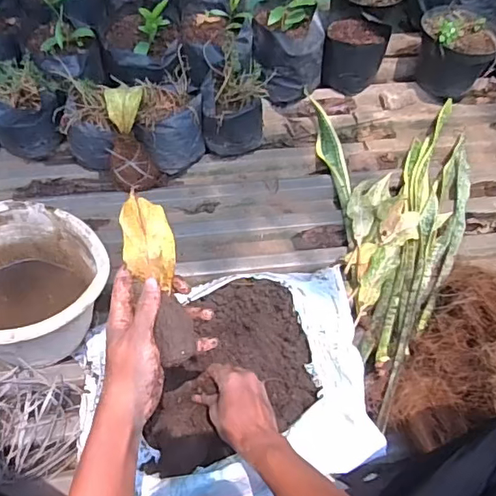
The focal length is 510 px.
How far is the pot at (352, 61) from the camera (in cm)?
108.6
